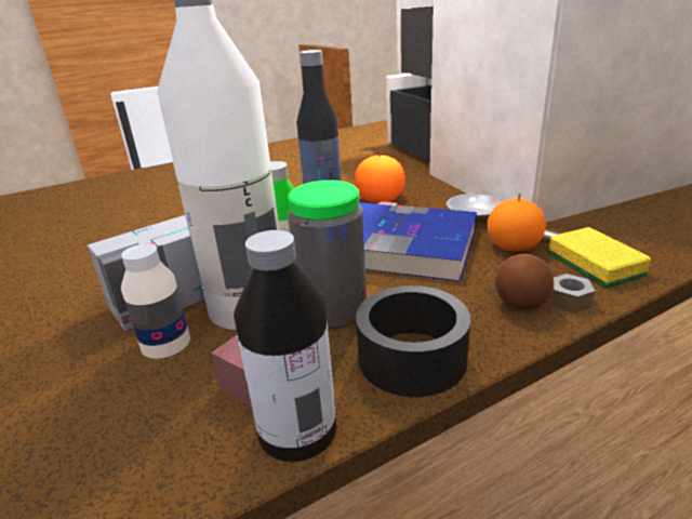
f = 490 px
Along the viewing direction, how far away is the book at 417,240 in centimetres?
about 59.8cm
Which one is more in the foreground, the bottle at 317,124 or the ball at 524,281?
the ball
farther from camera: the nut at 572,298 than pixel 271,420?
yep
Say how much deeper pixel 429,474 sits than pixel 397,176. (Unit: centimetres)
about 51.5cm
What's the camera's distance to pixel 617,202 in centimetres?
about 72.9cm
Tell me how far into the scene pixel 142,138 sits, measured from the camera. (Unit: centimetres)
about 175.2cm
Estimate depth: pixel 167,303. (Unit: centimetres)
about 45.3cm
